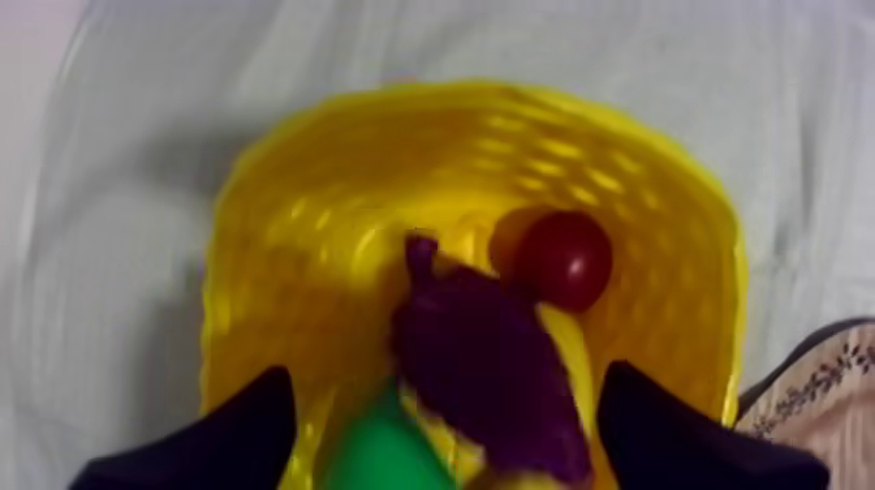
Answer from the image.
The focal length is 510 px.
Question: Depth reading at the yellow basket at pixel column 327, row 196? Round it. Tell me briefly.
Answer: Approximately 22 centimetres.

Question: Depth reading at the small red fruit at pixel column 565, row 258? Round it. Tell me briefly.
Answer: Approximately 23 centimetres.

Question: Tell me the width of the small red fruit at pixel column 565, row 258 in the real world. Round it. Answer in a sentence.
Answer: That'd be about 5 centimetres.

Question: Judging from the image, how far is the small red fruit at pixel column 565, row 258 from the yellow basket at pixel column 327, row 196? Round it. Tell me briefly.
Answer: About 11 centimetres.

